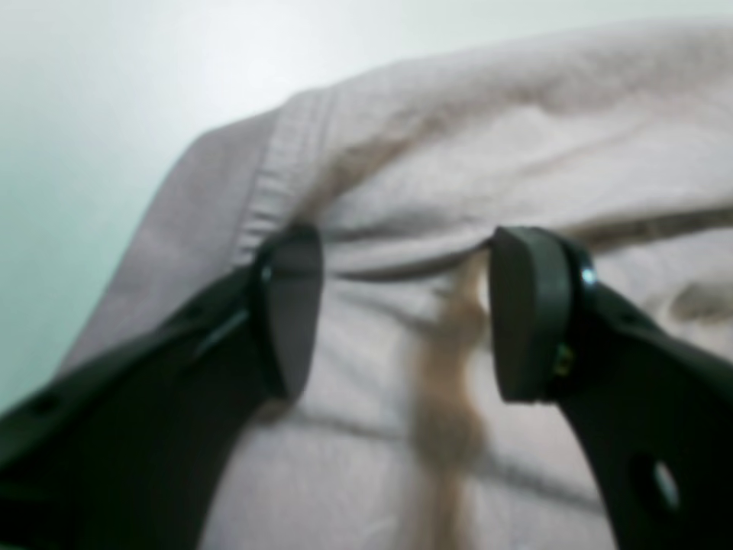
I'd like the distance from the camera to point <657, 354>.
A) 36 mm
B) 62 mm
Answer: B) 62 mm
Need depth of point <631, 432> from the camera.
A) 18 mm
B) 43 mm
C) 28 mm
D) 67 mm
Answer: D) 67 mm
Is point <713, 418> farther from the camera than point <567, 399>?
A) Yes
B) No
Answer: B) No
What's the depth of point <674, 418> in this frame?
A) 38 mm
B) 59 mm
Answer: B) 59 mm
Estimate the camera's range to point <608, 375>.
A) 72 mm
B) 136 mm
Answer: A) 72 mm
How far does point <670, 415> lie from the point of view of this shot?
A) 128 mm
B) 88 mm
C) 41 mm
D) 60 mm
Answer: D) 60 mm
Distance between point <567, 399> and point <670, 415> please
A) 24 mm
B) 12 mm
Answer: A) 24 mm
